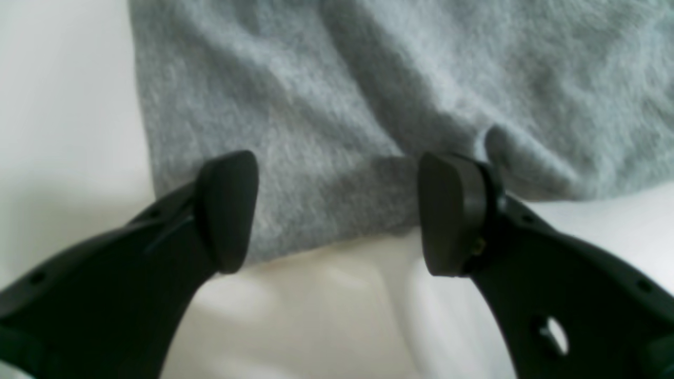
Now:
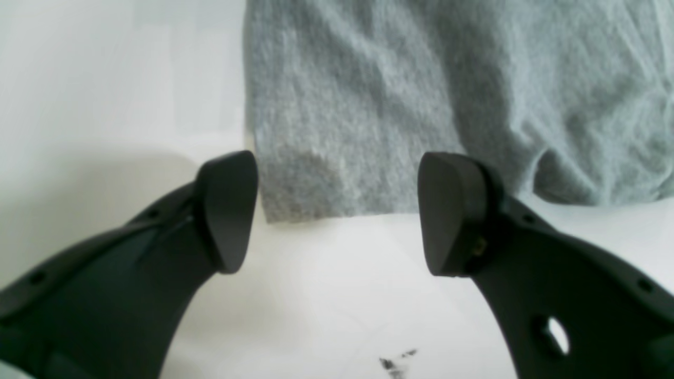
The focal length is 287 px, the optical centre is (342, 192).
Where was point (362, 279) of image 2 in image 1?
[284, 330]
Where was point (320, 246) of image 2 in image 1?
[237, 295]
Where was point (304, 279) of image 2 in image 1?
[223, 335]
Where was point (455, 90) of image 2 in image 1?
[374, 80]
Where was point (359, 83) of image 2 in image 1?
[257, 96]
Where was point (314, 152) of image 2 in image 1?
hidden
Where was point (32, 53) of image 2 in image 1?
out of view
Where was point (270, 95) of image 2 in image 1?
[173, 135]
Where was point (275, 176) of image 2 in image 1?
hidden
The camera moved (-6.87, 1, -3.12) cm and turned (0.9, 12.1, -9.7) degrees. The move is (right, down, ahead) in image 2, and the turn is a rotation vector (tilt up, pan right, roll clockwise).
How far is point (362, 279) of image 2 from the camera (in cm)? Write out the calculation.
Match in image 1: (284, 330)
Lens distortion: small
Corrected for the turn = (284, 330) rotated by (-0.9, -12.1, 9.7) degrees = (191, 329)
Parallax in x = 191 - 362 = -171 px
Pixels from centre = 191 - 342 = -151 px
Depth = (focal length * move right - pixels from centre * move ahead) / parallax = (287 * (-6.87) - (-151) * (-3.12)) / (-171) = (-1971.69 - 471.12) / (-171) = -2442.81 / (-171) = 14.3 cm
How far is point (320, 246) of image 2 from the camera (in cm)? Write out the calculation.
Match in image 1: (237, 295)
Lens distortion: small
Corrected for the turn = (237, 295) rotated by (-0.9, -12.1, 9.7) degrees = (141, 285)
Parallax in x = 141 - 320 = -179 px
Pixels from centre = 141 - 342 = -201 px
Depth = (focal length * move right - pixels from centre * move ahead) / parallax = (287 * (-6.87) - (-201) * (-3.12)) / (-179) = (-1971.69 - 627.12) / (-179) = -2598.81 / (-179) = 14.5 cm
